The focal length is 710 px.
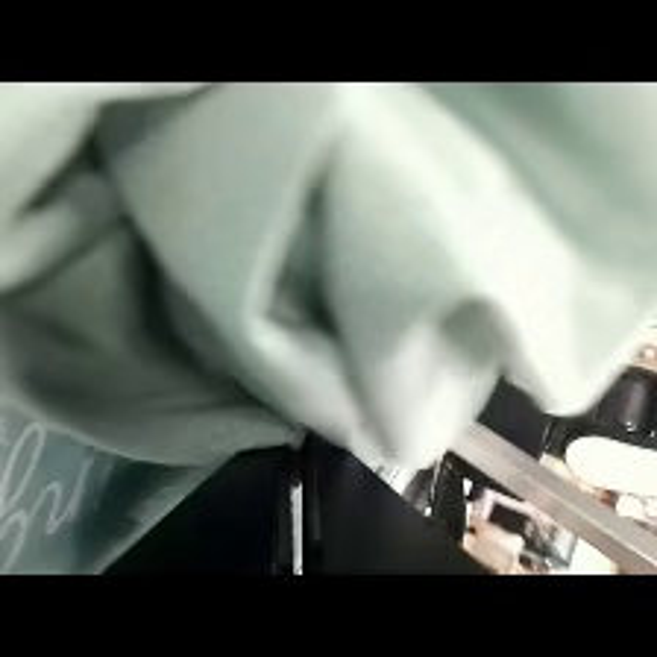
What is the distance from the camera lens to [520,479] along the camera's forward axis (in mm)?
492
